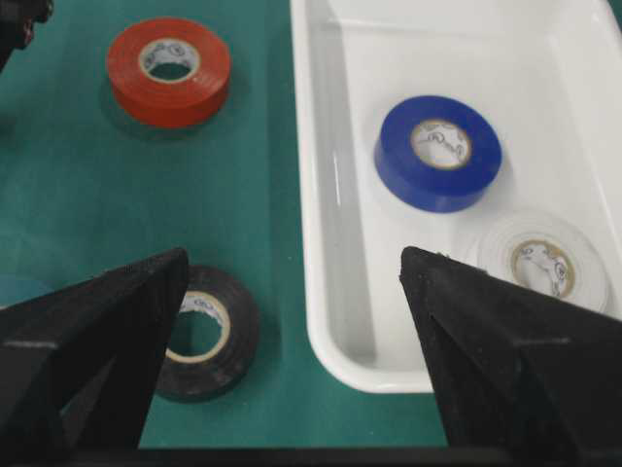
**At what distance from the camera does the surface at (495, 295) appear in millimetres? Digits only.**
111

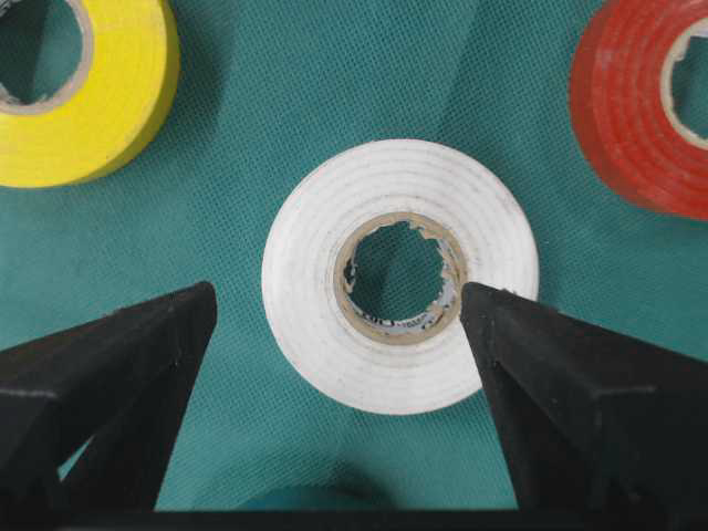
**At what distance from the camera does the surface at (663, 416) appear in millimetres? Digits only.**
82

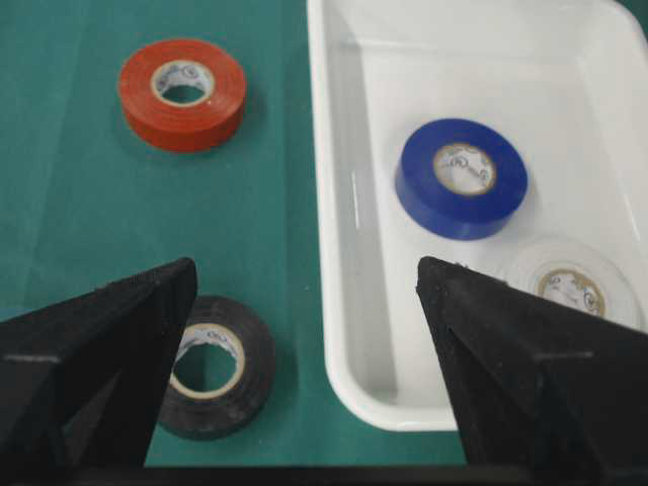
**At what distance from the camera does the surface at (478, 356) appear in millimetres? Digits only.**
114

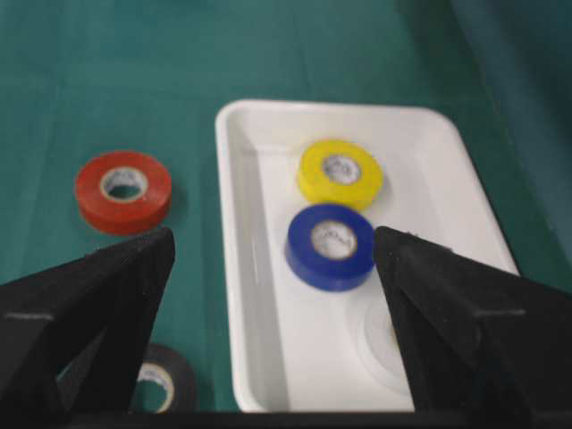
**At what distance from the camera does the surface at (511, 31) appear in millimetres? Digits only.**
614

